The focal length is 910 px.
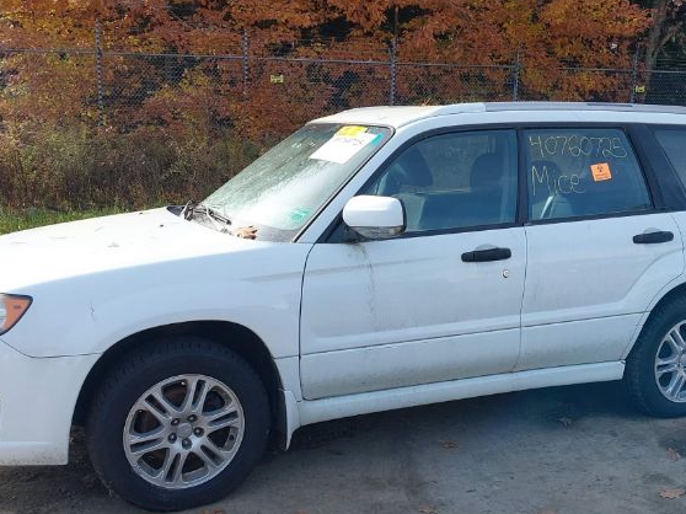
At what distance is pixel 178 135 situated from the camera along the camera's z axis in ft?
45.7

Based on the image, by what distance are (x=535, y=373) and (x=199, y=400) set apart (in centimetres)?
194

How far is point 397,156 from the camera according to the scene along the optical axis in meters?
4.79

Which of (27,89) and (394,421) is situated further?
(27,89)

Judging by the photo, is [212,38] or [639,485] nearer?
[639,485]

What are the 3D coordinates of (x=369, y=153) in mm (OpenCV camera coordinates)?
(139, -540, 4788)

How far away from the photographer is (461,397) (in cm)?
492

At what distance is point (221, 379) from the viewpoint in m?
4.34

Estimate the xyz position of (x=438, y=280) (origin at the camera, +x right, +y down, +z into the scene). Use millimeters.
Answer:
(495, 125, 4720)

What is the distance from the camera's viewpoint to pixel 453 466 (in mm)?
4883

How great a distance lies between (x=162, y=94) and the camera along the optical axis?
14.0 m

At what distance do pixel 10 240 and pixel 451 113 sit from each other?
2.45 m

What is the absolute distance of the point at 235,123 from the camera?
47.4ft

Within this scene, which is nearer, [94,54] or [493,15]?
[94,54]

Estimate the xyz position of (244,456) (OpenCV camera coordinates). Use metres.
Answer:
(-0.48, 0.97, 4.45)

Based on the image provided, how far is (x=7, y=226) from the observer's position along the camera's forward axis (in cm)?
1069

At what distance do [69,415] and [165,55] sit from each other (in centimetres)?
1050

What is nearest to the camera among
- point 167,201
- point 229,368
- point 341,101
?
point 229,368

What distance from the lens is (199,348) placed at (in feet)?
14.2

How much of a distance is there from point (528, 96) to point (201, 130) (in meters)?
6.27

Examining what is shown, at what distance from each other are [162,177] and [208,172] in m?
0.67

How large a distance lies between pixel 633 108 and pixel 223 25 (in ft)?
34.9

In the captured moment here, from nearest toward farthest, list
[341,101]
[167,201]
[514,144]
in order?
[514,144] → [167,201] → [341,101]
